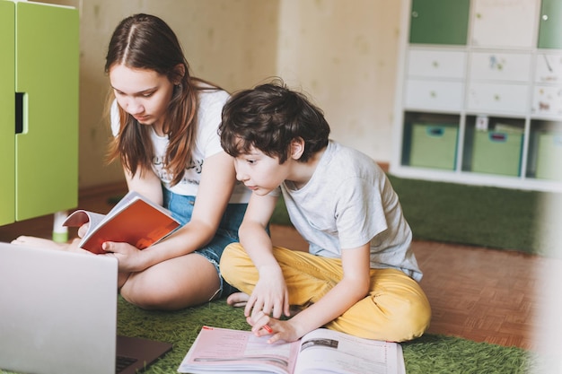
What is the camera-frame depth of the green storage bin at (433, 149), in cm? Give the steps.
Opposite edges: (410, 144), (456, 148)
Actual span across the line of sight ≈ 26.8 cm
Span in the image = √((456 − 410)² + (148 − 144)²) = 46 px
Focal length ≈ 710 px
Distance = focal length × actual span / span in the image = 710 × 26.8 / 46 = 413.7 cm
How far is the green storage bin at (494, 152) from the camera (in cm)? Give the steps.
Opposite edges: (472, 152), (521, 152)
Actual span across the line of sight ≈ 27.5 cm
Span in the image = 521 − 472 = 49 px
Distance = focal length × actual span / span in the image = 710 × 27.5 / 49 = 398.5 cm
